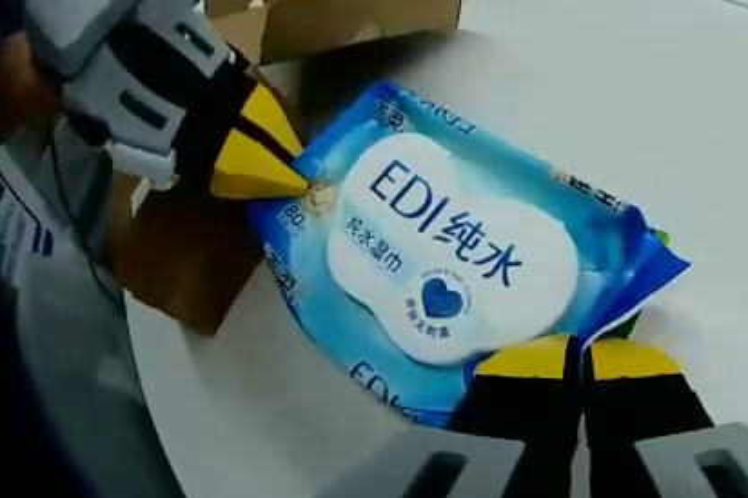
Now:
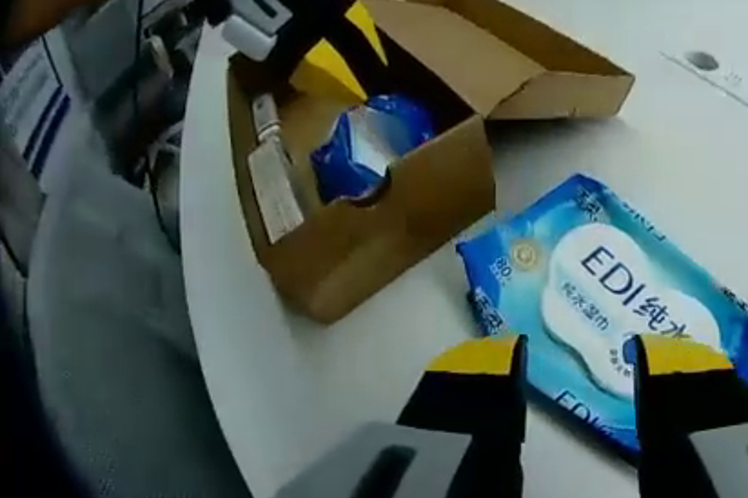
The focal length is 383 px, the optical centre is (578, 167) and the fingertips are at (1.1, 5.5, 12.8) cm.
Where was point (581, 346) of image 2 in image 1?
[371, 298]
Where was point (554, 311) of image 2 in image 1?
[340, 257]
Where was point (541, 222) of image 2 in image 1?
[335, 154]
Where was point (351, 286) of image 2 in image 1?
[198, 290]
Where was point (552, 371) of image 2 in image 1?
[349, 337]
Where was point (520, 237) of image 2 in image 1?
[312, 178]
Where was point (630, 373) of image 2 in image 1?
[440, 335]
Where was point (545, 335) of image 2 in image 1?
[338, 290]
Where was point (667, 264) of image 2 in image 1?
[487, 164]
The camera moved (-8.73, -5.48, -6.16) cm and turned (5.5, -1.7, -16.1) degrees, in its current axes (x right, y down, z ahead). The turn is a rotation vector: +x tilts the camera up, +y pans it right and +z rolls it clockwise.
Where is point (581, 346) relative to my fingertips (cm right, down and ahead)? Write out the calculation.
Match in image 1: (371, 298)
Lens distortion: too large to triangulate
Estimated depth ~ 18.2 cm
Right of the camera ~ 0.2 cm
Down from the camera ~ 9.2 cm
Offset = (right, down, depth) - fingertips = (0.2, 9.2, 18.2) - (1.1, 5.5, 12.8) = (-0.9, 3.7, 5.4) cm
Between the fingers? no
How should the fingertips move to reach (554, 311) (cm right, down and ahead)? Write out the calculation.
Match in image 1: (340, 257)
Lens distortion: too large to triangulate
Estimated depth ~ 19.3 cm
Right of the camera ~ -1.3 cm
Down from the camera ~ 7.6 cm
Offset = (right, down, depth) - fingertips = (-1.3, 7.6, 19.3) - (1.1, 5.5, 12.8) = (-2.4, 2.1, 6.5) cm
Between the fingers? no
